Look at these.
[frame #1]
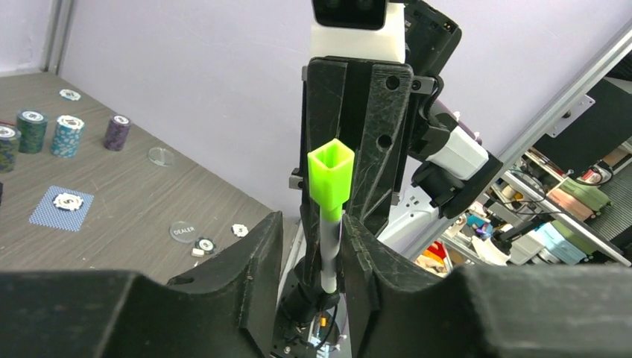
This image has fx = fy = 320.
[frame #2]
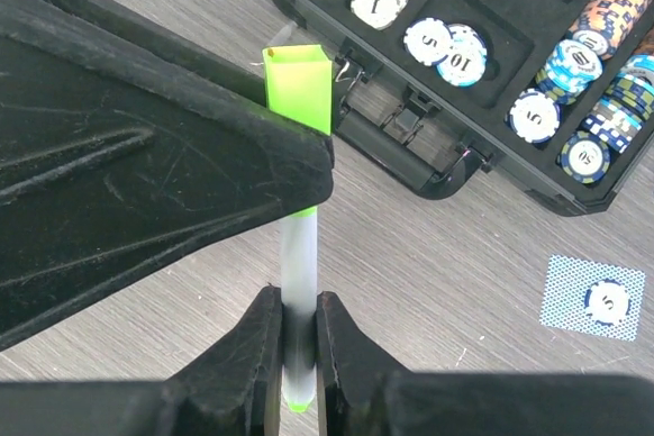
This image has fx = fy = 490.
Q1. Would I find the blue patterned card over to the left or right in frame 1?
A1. left

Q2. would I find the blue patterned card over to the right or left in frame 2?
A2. right

